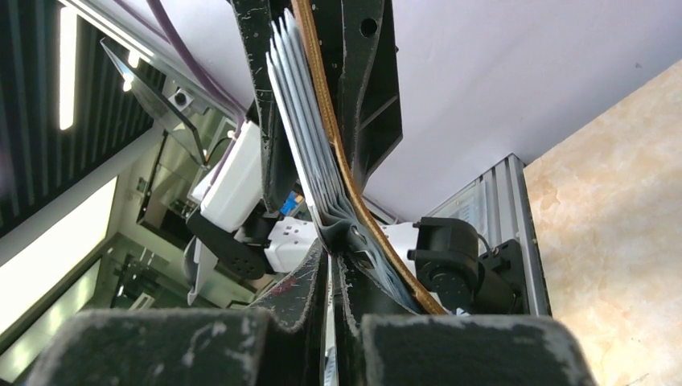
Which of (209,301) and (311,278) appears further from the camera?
(209,301)

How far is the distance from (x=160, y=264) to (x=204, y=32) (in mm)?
4842

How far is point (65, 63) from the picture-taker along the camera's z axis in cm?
259.9

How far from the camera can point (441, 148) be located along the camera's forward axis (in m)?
0.68

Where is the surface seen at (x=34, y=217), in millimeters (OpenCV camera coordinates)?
(-3017, 218, 3385)

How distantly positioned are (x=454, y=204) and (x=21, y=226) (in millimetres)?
4209

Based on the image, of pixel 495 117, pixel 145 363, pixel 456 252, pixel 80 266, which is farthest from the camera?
pixel 80 266

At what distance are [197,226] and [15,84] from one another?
2.96 meters

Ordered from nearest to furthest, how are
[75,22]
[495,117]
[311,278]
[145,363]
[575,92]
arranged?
[145,363] < [311,278] < [575,92] < [495,117] < [75,22]

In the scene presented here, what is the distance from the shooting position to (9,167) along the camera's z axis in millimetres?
2770

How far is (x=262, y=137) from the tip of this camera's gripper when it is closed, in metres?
0.06

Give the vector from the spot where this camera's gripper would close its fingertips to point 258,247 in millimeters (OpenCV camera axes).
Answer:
(-104, 47, 306)

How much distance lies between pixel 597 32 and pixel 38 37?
3164 mm

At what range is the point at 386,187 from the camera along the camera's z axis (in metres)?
0.78

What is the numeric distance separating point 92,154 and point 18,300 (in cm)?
176.9

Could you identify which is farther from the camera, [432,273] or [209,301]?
[209,301]

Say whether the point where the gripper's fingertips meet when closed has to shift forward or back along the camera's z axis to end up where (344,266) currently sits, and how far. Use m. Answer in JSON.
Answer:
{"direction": "back", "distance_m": 0.043}

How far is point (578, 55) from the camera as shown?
51.1 centimetres

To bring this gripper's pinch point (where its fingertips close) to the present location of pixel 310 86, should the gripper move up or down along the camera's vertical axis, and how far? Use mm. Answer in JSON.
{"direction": "up", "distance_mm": 59}

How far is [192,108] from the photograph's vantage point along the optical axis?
733 millimetres

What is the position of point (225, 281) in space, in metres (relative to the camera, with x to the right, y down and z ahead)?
(-1.546, 1.156, 4.640)

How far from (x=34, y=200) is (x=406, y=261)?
13.725ft

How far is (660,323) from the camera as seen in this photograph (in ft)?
0.95

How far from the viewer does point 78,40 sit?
2.65 meters

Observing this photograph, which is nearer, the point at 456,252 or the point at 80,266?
the point at 456,252

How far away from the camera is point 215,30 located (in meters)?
0.64

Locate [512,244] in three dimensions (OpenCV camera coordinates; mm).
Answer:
(242, 69, 489)
